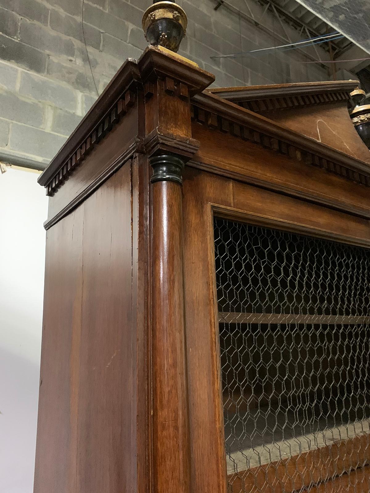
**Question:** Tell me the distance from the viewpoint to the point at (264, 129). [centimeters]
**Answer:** Roughly 131.8 centimeters from the viewpoint.

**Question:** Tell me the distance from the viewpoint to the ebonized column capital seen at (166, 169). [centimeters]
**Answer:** Roughly 110.8 centimeters from the viewpoint.

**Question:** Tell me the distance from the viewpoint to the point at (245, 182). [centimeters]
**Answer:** Roughly 128.0 centimeters from the viewpoint.

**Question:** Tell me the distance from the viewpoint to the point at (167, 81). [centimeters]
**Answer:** Roughly 112.2 centimeters from the viewpoint.

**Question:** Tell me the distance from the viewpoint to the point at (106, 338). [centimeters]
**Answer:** Roughly 116.1 centimeters from the viewpoint.

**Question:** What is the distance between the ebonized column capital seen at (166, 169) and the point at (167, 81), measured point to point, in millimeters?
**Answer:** Roughly 194 millimeters in a straight line.

